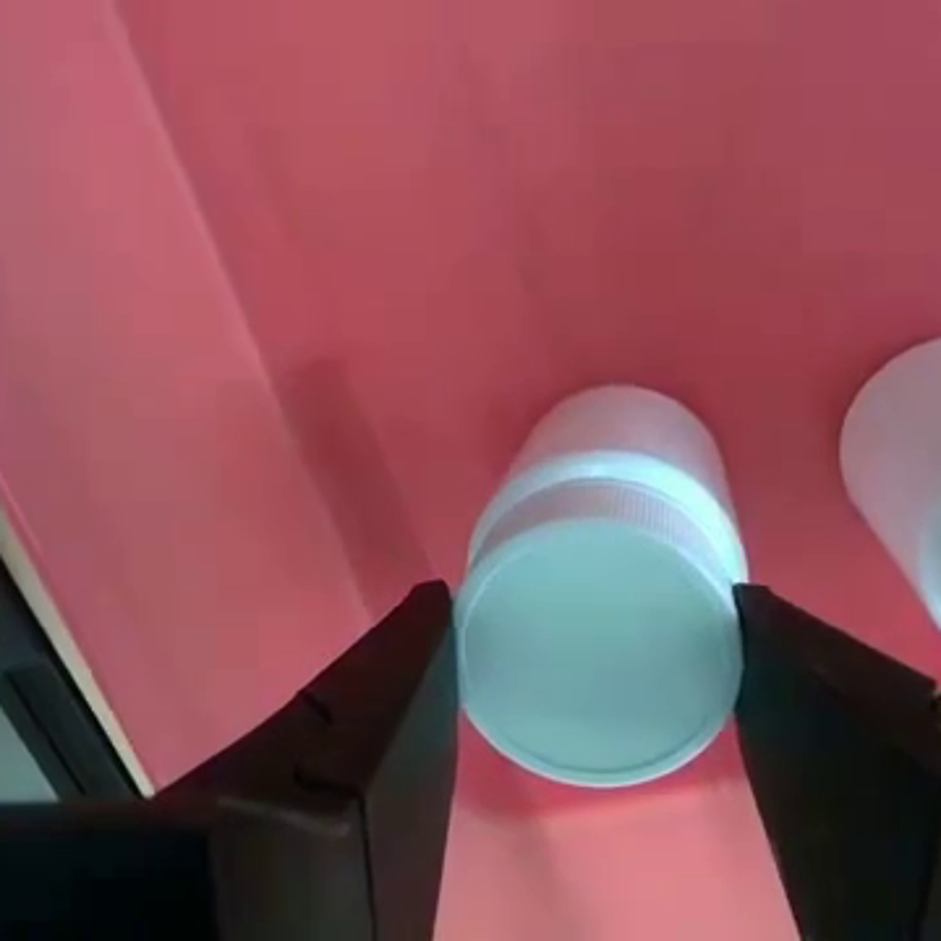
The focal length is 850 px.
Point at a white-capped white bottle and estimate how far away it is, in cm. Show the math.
Location: (605, 589)
Opposite edges: (465, 578), (731, 593)
Size in pixels = √((731 - 465)² + (593 - 578)²) = 266 px
Physical size ≈ 3.0 cm
Distance = focal length · physical size / size in pixels = 850 · 3.0 / 266 = 9.6 cm
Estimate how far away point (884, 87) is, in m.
0.141
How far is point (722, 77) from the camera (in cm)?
14.3
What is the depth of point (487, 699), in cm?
10.2
